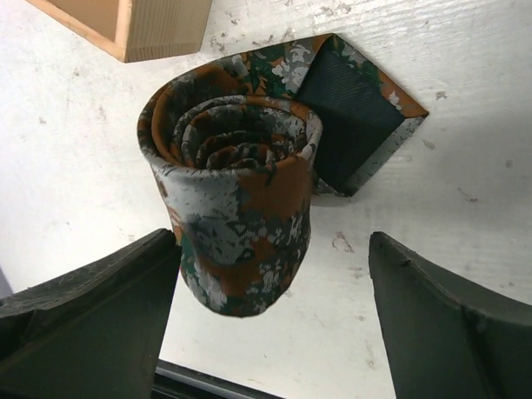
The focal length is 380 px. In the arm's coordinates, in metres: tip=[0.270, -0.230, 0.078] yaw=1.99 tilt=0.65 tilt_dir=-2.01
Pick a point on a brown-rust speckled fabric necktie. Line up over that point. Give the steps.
Brown-rust speckled fabric necktie: at (287, 118)
Where the gripper would land: (271, 237)
Error right in the picture ≈ -0.017 m (measured in the arm's xy plane; from this camera angle, the point appears right of the landing spot)
Error up in the picture ≈ 0.036 m
Picture right, in the arm's axes = (cos(yaw), sin(yaw)) = (cos(1.99), sin(1.99)) = (-0.407, 0.913)
Picture up, in the arm's axes = (-sin(yaw), cos(yaw)) = (-0.913, -0.407)
Move = error right × picture right + error up × picture up = -0.017 × (-0.407, 0.913) + 0.036 × (-0.913, -0.407) = (-0.026, -0.030) m
Goal = tip + move = (0.270, -0.230) + (-0.026, -0.030) = (0.244, -0.260) m
Distance to move = √((-0.026)² + (-0.030)²) = 0.040 m
Already lined up (within 0.02 m)? 0.040 ≥ 0.02, so no
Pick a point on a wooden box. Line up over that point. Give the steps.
Wooden box: at (141, 18)
Where the gripper would land: (271, 237)
Error right in the picture ≈ -0.071 m
Error up in the picture ≈ 0.081 m
Picture right, in the arm's axes = (cos(yaw), sin(yaw)) = (cos(1.99), sin(1.99)) = (-0.407, 0.913)
Picture up, in the arm's axes = (-sin(yaw), cos(yaw)) = (-0.913, -0.407)
Move = error right × picture right + error up × picture up = -0.071 × (-0.407, 0.913) + 0.081 × (-0.913, -0.407) = (-0.045, -0.098) m
Goal = tip + move = (0.270, -0.230) + (-0.045, -0.098) = (0.225, -0.328) m
Distance to move = √((-0.045)² + (-0.098)²) = 0.108 m
Already lined up (within 0.02 m)? 0.108 ≥ 0.02, so no
